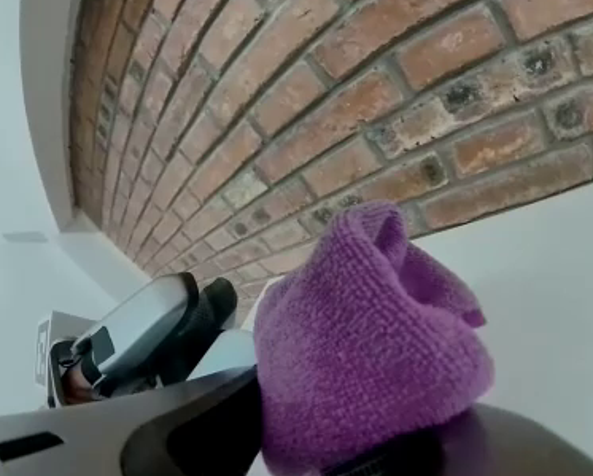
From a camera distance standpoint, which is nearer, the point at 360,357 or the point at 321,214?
the point at 360,357

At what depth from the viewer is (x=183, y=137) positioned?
400 mm

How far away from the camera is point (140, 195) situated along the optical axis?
59.5cm

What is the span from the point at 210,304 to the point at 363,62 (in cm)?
28.4

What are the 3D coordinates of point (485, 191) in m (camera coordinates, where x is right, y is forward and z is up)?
(0.238, 0.258, 0.060)

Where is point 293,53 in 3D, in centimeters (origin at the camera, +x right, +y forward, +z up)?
(-0.2, 24.8, 22.0)

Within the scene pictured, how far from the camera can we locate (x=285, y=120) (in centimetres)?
31.1

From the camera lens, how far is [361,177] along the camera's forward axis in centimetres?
32.3

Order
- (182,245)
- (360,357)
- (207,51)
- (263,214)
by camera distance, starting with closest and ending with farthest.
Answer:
(360,357) < (207,51) < (263,214) < (182,245)

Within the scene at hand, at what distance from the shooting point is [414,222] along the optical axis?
33.2 centimetres

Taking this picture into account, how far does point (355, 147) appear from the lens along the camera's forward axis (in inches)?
11.78

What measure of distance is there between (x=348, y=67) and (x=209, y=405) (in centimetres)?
31.2

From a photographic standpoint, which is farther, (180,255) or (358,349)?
(180,255)

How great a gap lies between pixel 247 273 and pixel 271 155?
1.178 feet

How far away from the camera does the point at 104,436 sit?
3.6 centimetres

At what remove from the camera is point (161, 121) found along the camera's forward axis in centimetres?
39.3
